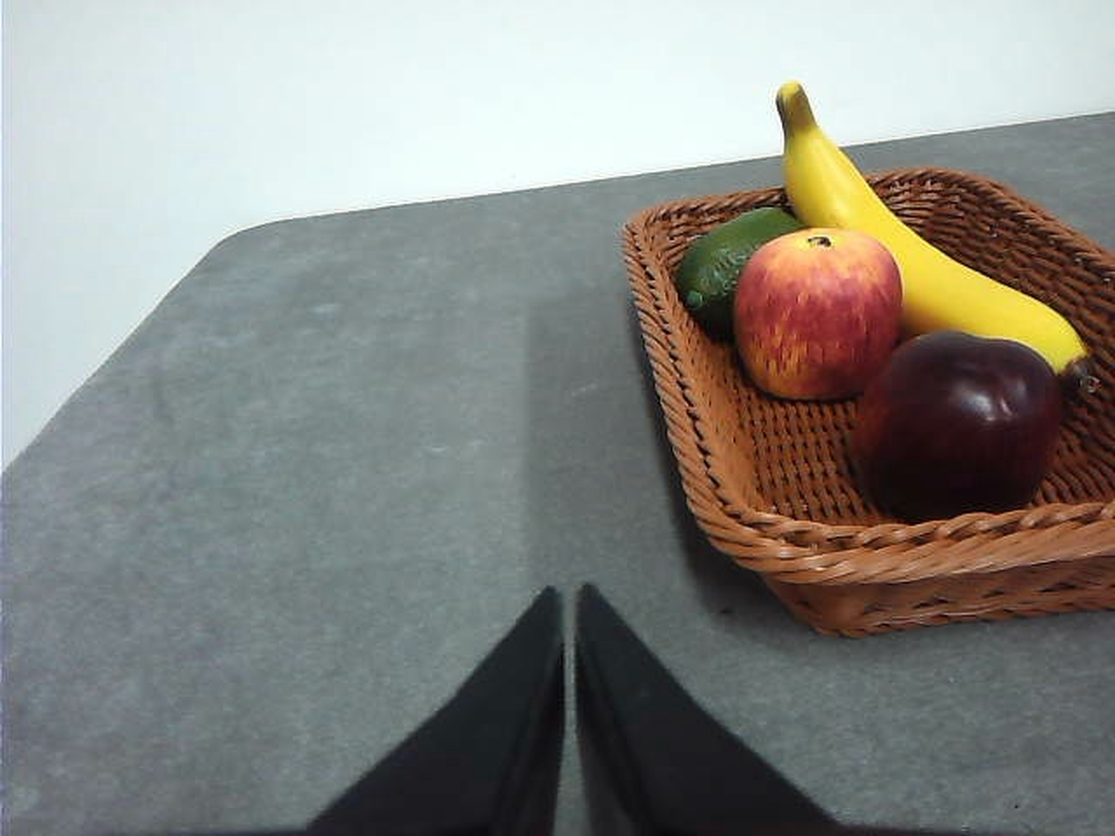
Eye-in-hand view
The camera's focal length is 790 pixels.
Report the point-to-point distance between the apple @ (819, 291) and the wicker basket @ (772, 495).
=> 8.3 cm
Does the apple @ (819, 291) measure wider than 3 cm across? Yes or no?
=> yes
Along the viewing direction, how far away is the wicker basket @ (772, 495)?
=> 30.1 cm
